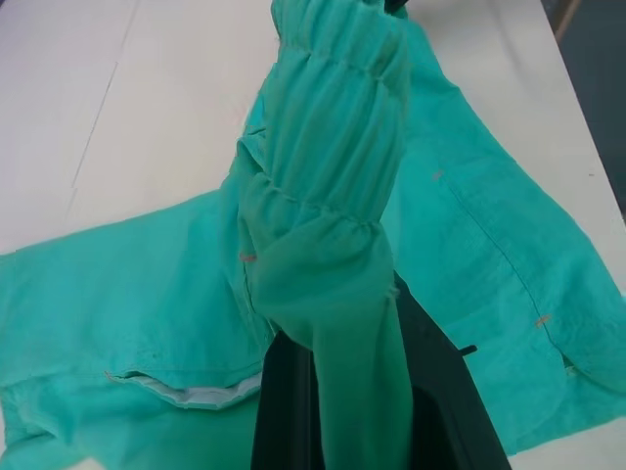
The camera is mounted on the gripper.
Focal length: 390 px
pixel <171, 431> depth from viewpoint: 7 inches
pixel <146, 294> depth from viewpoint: 9 inches
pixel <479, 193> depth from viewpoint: 8 inches
